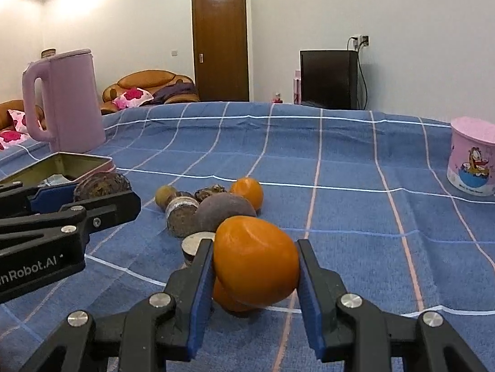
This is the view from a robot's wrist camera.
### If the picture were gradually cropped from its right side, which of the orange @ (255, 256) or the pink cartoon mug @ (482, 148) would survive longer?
the orange

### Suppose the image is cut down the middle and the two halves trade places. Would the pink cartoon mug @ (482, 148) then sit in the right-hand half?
no

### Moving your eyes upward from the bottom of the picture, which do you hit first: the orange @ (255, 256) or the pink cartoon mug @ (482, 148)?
the orange

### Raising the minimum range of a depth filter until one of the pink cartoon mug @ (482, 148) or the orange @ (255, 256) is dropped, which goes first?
the orange

